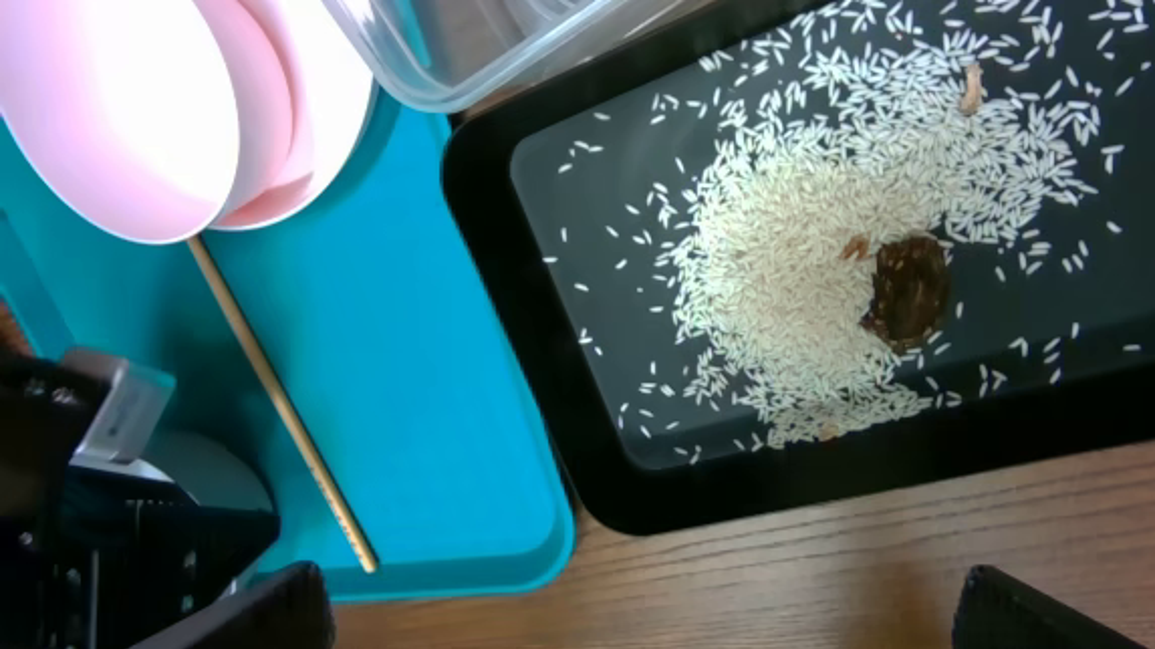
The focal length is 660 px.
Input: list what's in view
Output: black tray, rice-like grains, dark brown lump, blue tray, pink cups or bowls, thin wooden stick, clear plastic container, wooden table, black gripper parts
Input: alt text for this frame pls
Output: Overhead view of white grains and a dark brown lump in a black tray, beside a blue tray with pink dishes and a thin stick.
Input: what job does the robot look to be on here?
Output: It looks like sorting or picking bits out of loose grains on a tray.
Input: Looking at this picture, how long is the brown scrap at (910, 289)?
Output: Lengthwise, the brown scrap at (910, 289) comes in at around 4.5 centimeters.
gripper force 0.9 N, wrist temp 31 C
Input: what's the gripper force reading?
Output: 0.9 N
